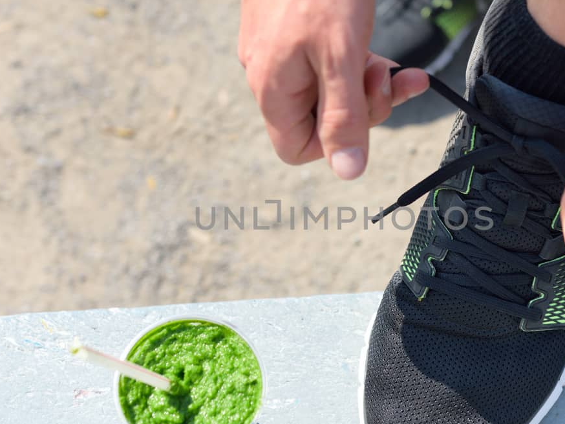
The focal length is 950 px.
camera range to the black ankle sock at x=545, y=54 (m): 0.464
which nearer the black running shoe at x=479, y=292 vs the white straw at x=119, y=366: white straw
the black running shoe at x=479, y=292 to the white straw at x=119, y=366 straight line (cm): 19.6
